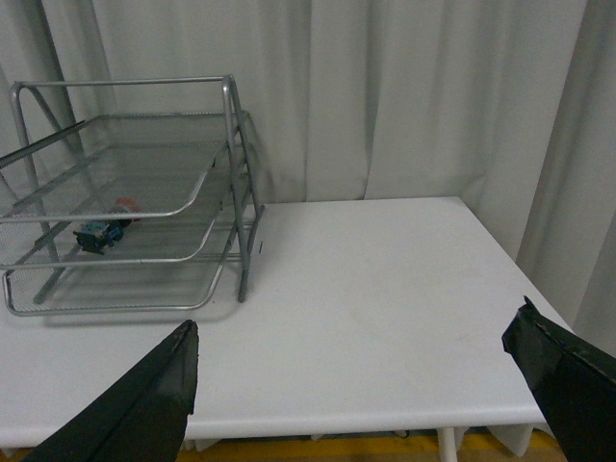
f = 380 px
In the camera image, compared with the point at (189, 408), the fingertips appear higher.
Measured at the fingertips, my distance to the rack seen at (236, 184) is 43.7 cm.
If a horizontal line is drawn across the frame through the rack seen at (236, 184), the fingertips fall below it.
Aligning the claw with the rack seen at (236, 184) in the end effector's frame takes 10.6 cm to the left and 12.9 cm down.
